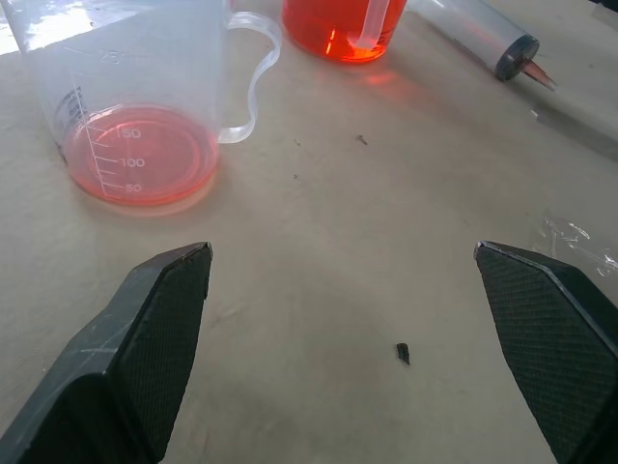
> Of the two, the spot at x=562, y=139 and the spot at x=1, y=305, which is closest to the camera?
the spot at x=1, y=305
> Tell me how far into the scene the spot at x=498, y=170 sits, measured from the camera.
22.0 cm
> Guess how far the spot at x=38, y=157 is from the lens.
15.5 cm
> How far is the spot at x=498, y=170 away from the spot at x=12, y=235?
23.5 cm
> Is the spot at x=12, y=235 farther from the camera than the spot at x=487, y=39?
no
